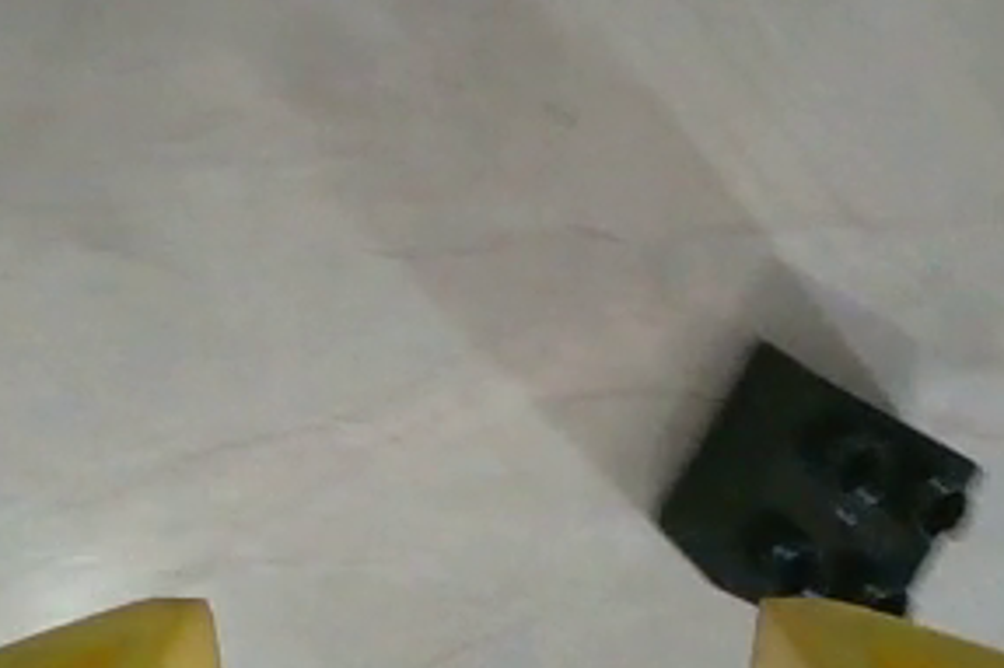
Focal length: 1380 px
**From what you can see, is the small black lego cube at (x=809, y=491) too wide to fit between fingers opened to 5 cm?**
Nope.

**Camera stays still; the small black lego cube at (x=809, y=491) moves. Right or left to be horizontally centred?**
Left.

